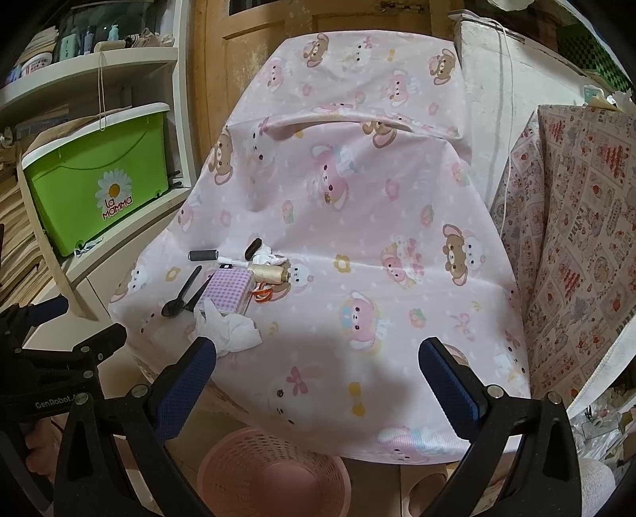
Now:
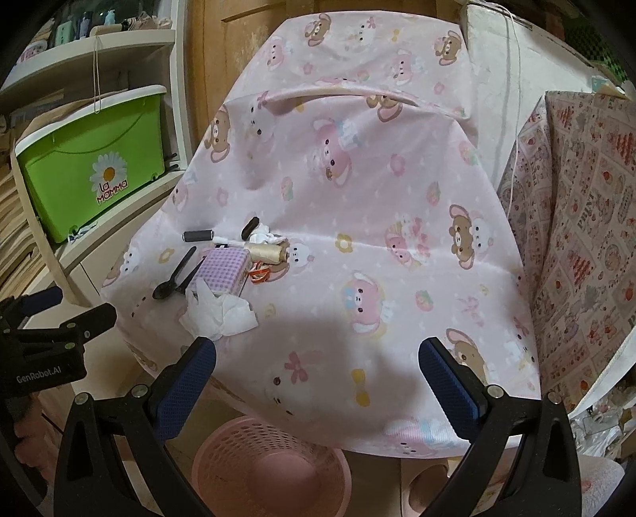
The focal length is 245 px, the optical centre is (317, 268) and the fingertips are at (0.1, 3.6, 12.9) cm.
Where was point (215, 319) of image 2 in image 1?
[222, 337]
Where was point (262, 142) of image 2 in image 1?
[263, 167]
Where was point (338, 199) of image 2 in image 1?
[336, 222]
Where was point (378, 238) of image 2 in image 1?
[374, 259]
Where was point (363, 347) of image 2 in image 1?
[359, 362]
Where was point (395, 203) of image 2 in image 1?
[390, 226]
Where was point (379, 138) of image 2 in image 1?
[374, 164]
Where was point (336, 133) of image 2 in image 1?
[334, 159]
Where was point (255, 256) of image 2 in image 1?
[258, 276]
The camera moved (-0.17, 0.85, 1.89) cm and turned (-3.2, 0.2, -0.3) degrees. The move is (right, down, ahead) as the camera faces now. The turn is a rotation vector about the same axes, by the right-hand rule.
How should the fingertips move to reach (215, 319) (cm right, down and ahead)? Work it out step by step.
Match in image 1: (222, 337)
Lens distortion: small
Without the rotation = (222, 337) rotated by (3.2, -0.2, 0.3) degrees = (222, 322)
Parallax in x = 222 - 215 = 7 px, too small to triangulate
Depth by eye: about 21.0 cm
Right of the camera: about -9.5 cm
Down from the camera: about 4.7 cm
Offset = (right, down, depth) - fingertips = (-9.5, 4.7, 21.0) - (0.1, 3.6, 12.9) = (-9.6, 1.1, 8.1) cm
Is that point where the fingertips would close? no
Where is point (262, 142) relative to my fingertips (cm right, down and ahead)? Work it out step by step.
Match in image 1: (263, 167)
Lens distortion: too large to triangulate
Depth by eye: about 28.8 cm
Right of the camera: about -7.4 cm
Down from the camera: about -16.6 cm
Offset = (right, down, depth) - fingertips = (-7.4, -16.6, 28.8) - (0.1, 3.6, 12.9) = (-7.5, -20.2, 15.9) cm
Is that point where the fingertips would close? no
